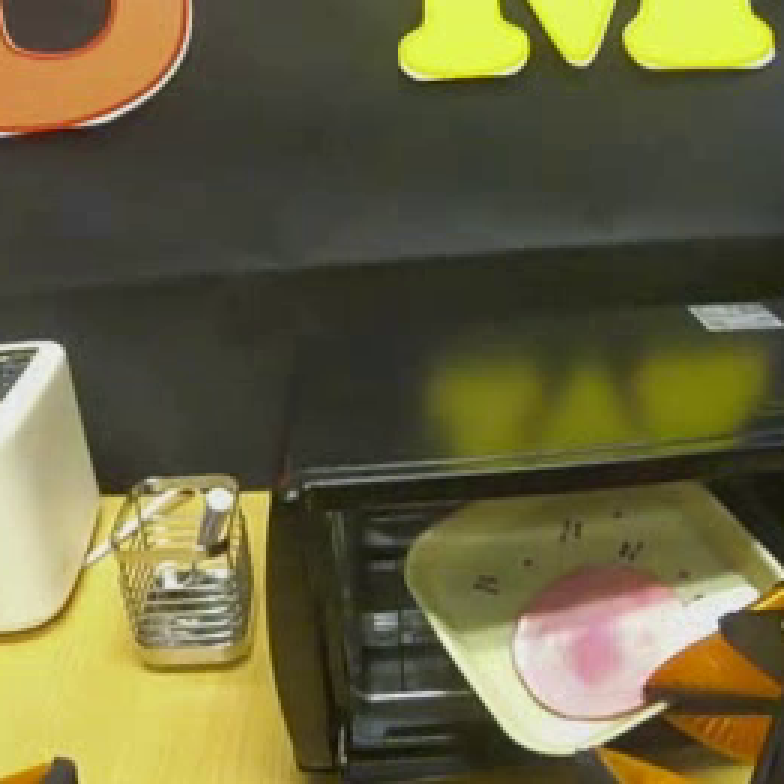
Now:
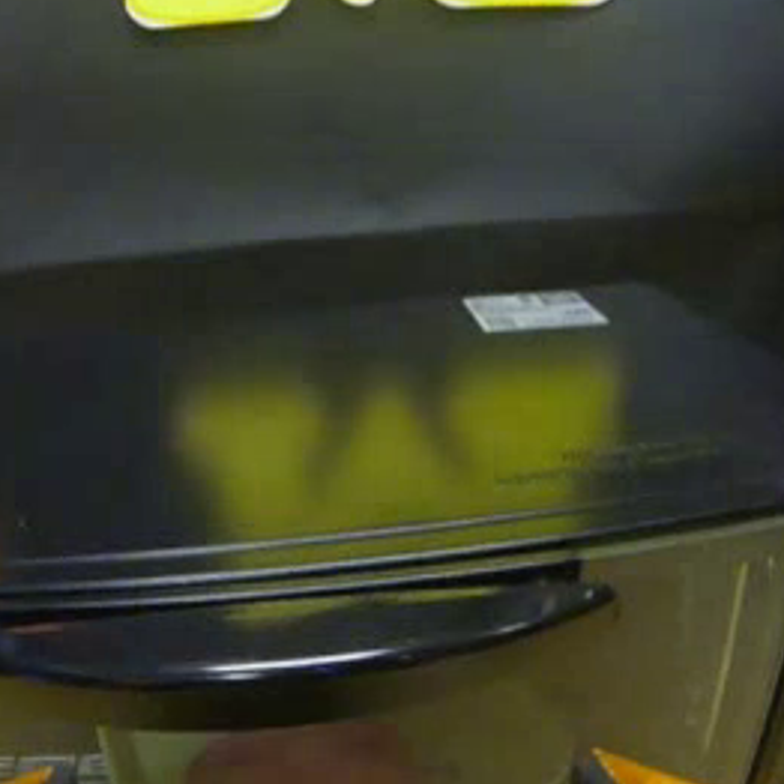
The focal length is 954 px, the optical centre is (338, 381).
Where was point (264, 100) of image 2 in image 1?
[504, 137]
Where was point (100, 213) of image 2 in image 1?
[381, 226]
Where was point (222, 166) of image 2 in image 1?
[477, 191]
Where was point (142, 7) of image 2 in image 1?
[412, 63]
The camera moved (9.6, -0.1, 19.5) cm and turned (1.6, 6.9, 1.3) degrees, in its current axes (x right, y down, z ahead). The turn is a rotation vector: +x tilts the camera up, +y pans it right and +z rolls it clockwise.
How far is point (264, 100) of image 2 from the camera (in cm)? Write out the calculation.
In image 1: (504, 137)
Lens distortion: too large to triangulate
Depth by eye ≈ 61.7 cm
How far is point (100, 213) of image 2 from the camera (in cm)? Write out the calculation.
In image 1: (381, 226)
Lens distortion: too large to triangulate
Depth by eye ≈ 61.9 cm
